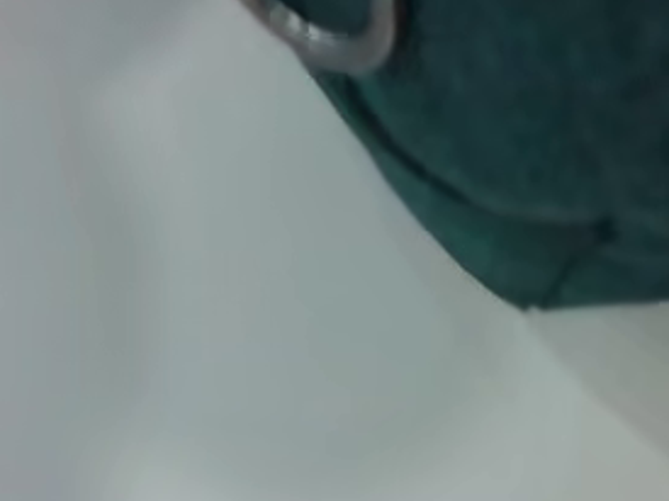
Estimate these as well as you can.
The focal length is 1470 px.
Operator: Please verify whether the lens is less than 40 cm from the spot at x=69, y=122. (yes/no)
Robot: Yes
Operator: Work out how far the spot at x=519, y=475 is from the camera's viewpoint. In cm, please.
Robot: 24.7 cm
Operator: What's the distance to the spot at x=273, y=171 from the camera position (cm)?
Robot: 26.6 cm
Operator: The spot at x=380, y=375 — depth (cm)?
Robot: 25.6 cm
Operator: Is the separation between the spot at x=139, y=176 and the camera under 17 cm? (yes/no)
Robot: No
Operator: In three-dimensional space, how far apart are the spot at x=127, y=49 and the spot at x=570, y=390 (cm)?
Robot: 10.3 cm
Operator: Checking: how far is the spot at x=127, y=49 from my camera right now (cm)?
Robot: 27.6 cm
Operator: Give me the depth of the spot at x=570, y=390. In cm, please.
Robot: 24.7 cm
